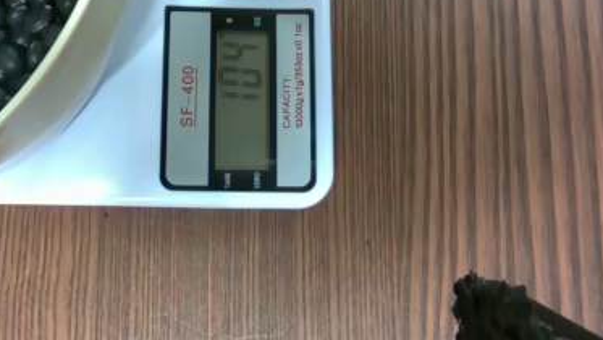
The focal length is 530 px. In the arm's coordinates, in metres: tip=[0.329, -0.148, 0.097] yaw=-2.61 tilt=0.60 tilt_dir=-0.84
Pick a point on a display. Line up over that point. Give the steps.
Display: pixel (243, 44)
Spot straight below the gripper: (262, 242)
Gap right in the image ≈ -0.005 m
Gap up in the image ≈ 0.074 m
Image right, in the arm's axes = (cos(yaw), sin(yaw)) = (cos(-2.61), sin(-2.61)) = (-0.862, -0.507)
Image up, in the arm's axes = (-sin(yaw), cos(yaw)) = (0.507, -0.862)
Move = gap right × image right + gap up × image up = -0.005 × (-0.862, -0.507) + 0.074 × (0.507, -0.862) = (0.042, -0.061) m
Target = tip + move = (0.329, -0.148) + (0.042, -0.061) = (0.371, -0.209) m
Distance to move = √(0.042² + (-0.061)²) = 0.074 m
Lined up to begin with (within 0.02 m)? 0.074 ≥ 0.02, so no
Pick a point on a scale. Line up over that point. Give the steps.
Scale: pixel (199, 131)
Spot straight below the gripper: (262, 242)
Gap right in the image ≈ -0.021 m
Gap up in the image ≈ 0.041 m
Image right, in the arm's axes = (cos(yaw), sin(yaw)) = (cos(-2.61), sin(-2.61)) = (-0.862, -0.507)
Image up, in the arm's axes = (-sin(yaw), cos(yaw)) = (0.507, -0.862)
Move = gap right × image right + gap up × image up = -0.021 × (-0.862, -0.507) + 0.041 × (0.507, -0.862) = (0.039, -0.025) m
Target = tip + move = (0.329, -0.148) + (0.039, -0.025) = (0.368, -0.173) m
Distance to move = √(0.039² + (-0.025)²) = 0.046 m
Lined up to begin with (within 0.02 m)? 0.046 ≥ 0.02, so no
